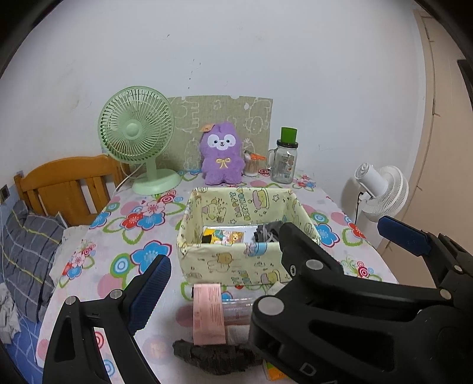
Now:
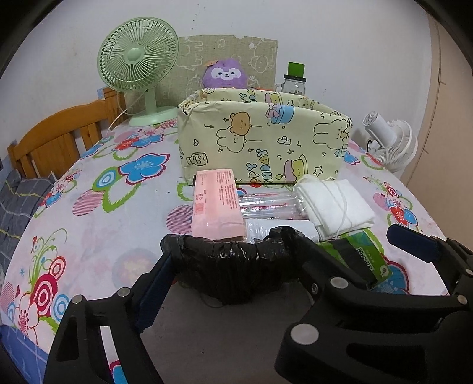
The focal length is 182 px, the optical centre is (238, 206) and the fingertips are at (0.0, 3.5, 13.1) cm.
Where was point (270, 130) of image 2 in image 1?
[247, 260]
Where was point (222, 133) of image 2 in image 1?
[211, 263]
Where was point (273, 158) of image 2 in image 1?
[251, 274]
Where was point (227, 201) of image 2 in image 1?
[215, 319]
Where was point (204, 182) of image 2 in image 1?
[200, 299]
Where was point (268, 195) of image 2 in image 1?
[245, 304]
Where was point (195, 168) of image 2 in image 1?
[193, 279]
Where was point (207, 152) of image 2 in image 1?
[201, 272]
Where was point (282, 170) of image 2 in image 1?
[259, 279]
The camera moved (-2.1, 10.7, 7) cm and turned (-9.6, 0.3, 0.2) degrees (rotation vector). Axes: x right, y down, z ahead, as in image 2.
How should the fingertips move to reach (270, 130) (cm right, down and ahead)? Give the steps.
Same point in image 1: (247, 260)
Lens distortion: too large to triangulate
Depth by eye ~ 16.9 cm
Right of the camera ~ 3.2 cm
Down from the camera ~ -7.6 cm
From the fingertips = (right, down, depth) - fingertips = (3.2, -7.6, 16.9) - (0.0, 3.5, 13.1) = (3.2, -11.1, 3.8) cm
Between the fingers? no
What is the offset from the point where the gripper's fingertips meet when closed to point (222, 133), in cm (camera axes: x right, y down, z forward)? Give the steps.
Same point in image 1: (211, 263)
Lens distortion: too large to triangulate
Depth by eye ~ 16.8 cm
Right of the camera ~ -1.5 cm
Down from the camera ~ -7.2 cm
From the fingertips = (right, down, depth) - fingertips = (-1.5, -7.2, 16.8) - (0.0, 3.5, 13.1) = (-1.5, -10.7, 3.7) cm
Between the fingers? no
